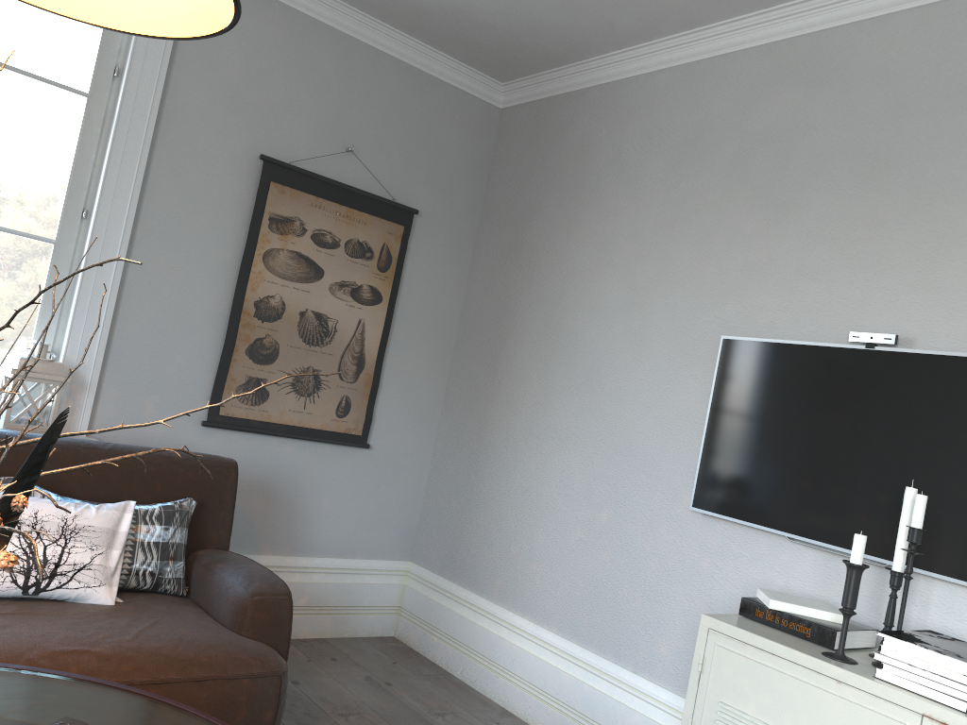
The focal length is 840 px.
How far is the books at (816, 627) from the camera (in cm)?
223.6
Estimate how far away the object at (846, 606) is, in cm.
200.7
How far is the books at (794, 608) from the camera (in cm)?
225.4
